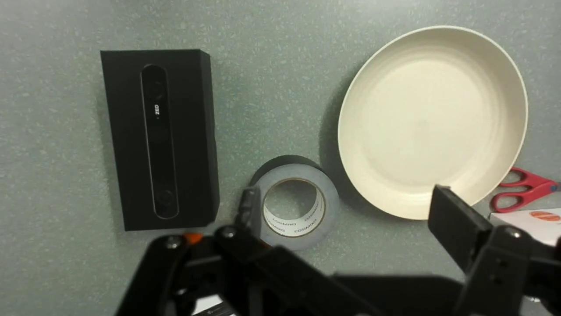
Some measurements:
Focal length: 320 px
What distance is the point at (1, 151) from the camera at? No need to be exact.
=> 422mm.
What distance is the point at (75, 249) from the camera at? No need to be exact.
=> 460mm.
What distance is the point at (383, 134) from the camera at? No need to be exact.
=> 446mm.
What distance is the point at (406, 257) from the camera at? No need to be exact.
=> 500mm.
What distance is the point at (69, 234) from the camera at? No need to be exact.
=> 454mm.
What distance is the point at (245, 144) from the camera at? No need to be exact.
=> 442mm.
Quick check: how far is the point at (90, 121) from the point at (383, 134)? No need to be exact.
=> 393mm.
Estimate, in the real 3D scene, the distance from the point at (75, 249) to the point at (1, 151). No need to be exact.
=> 161mm.
